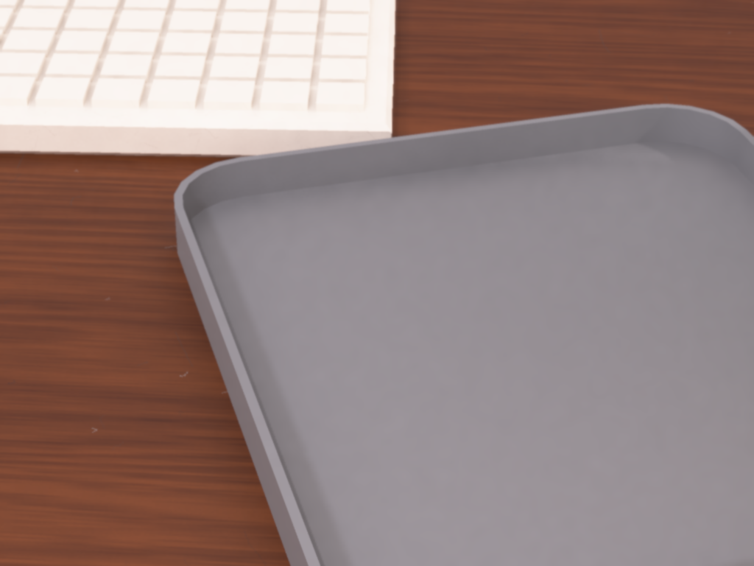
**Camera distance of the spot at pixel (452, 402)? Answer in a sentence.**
The distance from the camera to the spot at pixel (452, 402) is 18.3 inches.

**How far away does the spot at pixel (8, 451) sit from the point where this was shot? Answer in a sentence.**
The range from the camera to the spot at pixel (8, 451) is 17.8 inches.

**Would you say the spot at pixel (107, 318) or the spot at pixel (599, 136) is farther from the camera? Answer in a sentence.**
In this photo, of the spot at pixel (107, 318) and the spot at pixel (599, 136), the more distant one is the spot at pixel (599, 136).

